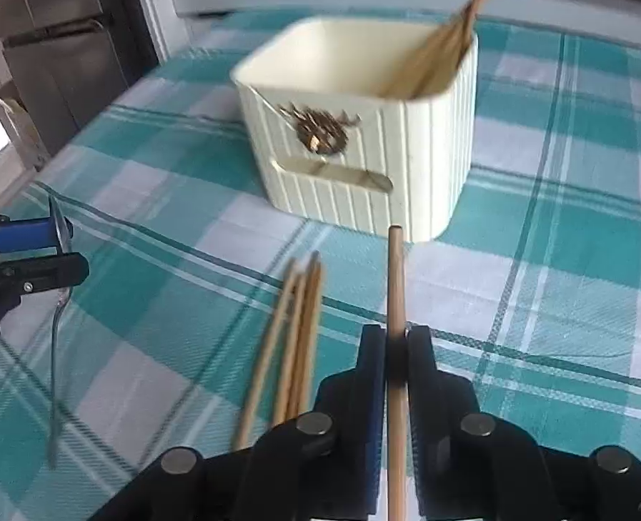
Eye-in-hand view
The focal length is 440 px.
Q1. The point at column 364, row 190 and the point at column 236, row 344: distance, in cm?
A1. 14.1

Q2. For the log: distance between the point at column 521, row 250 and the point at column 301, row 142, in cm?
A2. 17.9

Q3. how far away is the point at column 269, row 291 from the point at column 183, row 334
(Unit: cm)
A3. 7.3

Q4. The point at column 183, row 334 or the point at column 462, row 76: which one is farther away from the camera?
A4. point at column 183, row 334

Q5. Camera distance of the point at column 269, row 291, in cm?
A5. 32.6

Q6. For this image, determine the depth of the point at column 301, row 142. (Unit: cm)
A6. 29.4

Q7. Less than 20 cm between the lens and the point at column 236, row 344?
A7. Nope

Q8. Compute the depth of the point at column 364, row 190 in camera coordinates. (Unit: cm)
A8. 30.6

